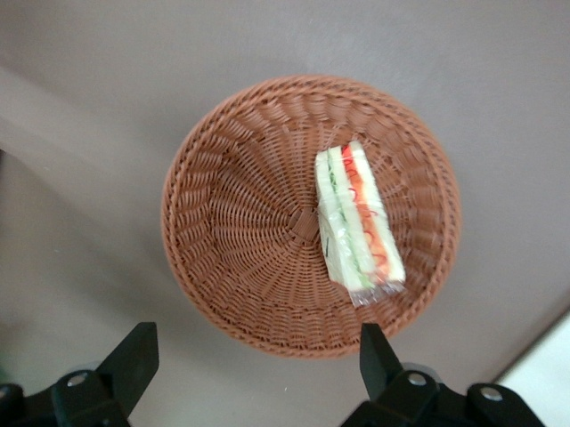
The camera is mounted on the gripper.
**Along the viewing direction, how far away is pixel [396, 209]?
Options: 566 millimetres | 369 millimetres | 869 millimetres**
369 millimetres

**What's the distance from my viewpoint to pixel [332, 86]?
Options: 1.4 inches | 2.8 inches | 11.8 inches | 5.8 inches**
11.8 inches

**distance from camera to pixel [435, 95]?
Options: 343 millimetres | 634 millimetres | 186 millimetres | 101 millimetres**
343 millimetres

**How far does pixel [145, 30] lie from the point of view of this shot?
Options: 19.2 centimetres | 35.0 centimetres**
35.0 centimetres

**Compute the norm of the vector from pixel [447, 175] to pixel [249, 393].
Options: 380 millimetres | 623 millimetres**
380 millimetres

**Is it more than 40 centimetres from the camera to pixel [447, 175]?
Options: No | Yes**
No

